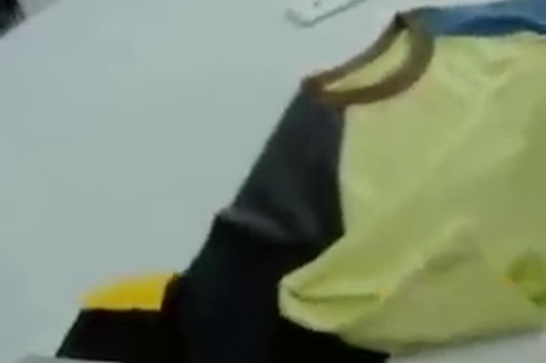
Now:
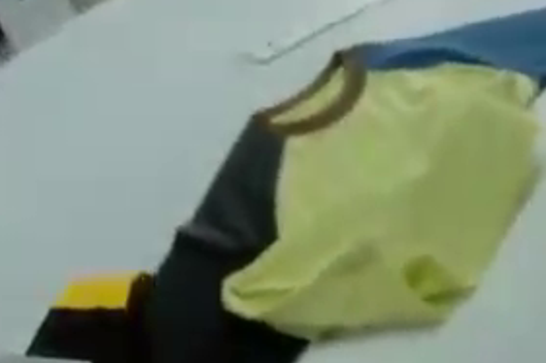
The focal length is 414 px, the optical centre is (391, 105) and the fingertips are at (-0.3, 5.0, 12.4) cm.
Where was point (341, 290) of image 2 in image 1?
[428, 296]
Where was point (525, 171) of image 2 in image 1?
out of view
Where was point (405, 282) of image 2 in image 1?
[508, 282]
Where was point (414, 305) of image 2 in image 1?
[518, 309]
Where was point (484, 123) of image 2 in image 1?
out of view
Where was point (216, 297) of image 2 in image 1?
[272, 301]
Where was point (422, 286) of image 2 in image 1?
[525, 285]
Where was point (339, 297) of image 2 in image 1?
[426, 306]
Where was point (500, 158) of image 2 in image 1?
out of view
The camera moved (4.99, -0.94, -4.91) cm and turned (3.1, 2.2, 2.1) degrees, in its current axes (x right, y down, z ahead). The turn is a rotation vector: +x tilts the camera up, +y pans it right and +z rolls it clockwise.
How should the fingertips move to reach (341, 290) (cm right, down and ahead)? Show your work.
Match in image 1: (428, 296)
Lens distortion: too large to triangulate
Depth by eye ≈ 23.8 cm
Right of the camera ≈ -3.1 cm
Down from the camera ≈ 11.6 cm
Offset = (right, down, depth) − fingertips = (-3.1, 11.6, 23.8) − (-0.3, 5.0, 12.4) = (-2.8, 6.6, 11.4) cm
Between the fingers? no
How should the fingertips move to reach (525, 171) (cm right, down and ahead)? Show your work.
Match in image 1: out of view, so can't triangulate
Depth by eye ≈ 30.4 cm
Right of the camera ≈ 10.3 cm
Down from the camera ≈ 5.1 cm
Offset = (right, down, depth) − fingertips = (10.3, 5.1, 30.4) − (-0.3, 5.0, 12.4) = (10.6, 0.1, 18.0) cm
Between the fingers? no
